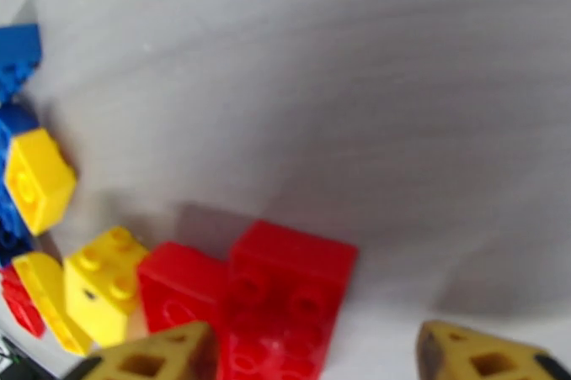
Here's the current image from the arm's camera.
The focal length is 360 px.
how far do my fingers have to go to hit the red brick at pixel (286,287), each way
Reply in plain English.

Shift 11mm left, 20mm up and 3mm forward.

